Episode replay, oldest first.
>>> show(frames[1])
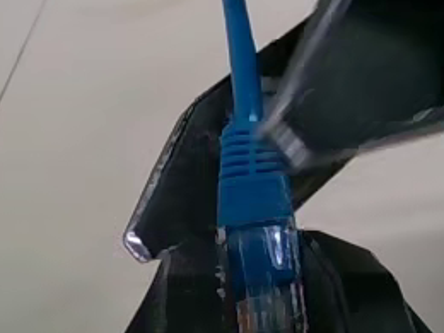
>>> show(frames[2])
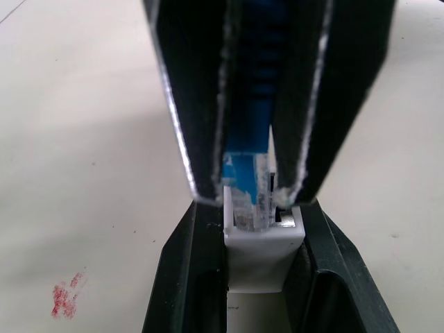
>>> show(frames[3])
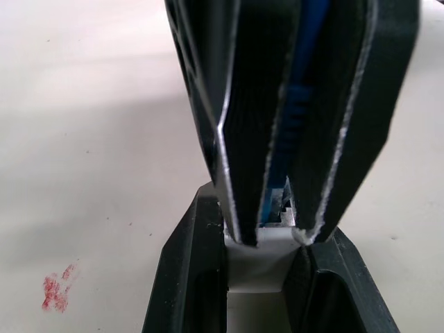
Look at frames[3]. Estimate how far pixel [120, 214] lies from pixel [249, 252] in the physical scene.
Straight line: 6.3 cm.

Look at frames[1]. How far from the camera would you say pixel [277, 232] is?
It's roughly 8.9 cm from the lens.

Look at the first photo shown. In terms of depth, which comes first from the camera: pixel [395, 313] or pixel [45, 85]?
It's pixel [395, 313].

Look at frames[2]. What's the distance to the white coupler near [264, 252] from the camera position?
Depth: 6.6 cm.

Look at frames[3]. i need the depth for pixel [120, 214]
Looks like 10.8 cm.

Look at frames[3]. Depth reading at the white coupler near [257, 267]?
Roughly 7.1 cm.

